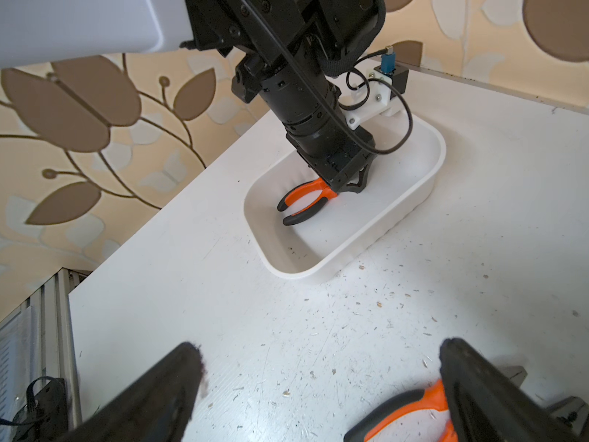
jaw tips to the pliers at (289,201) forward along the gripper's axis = 27.9 cm
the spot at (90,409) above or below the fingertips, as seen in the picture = Below
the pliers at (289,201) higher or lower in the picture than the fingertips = Higher
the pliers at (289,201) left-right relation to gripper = Left
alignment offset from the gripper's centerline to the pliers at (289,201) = Left 4.2 cm and down 6.0 cm
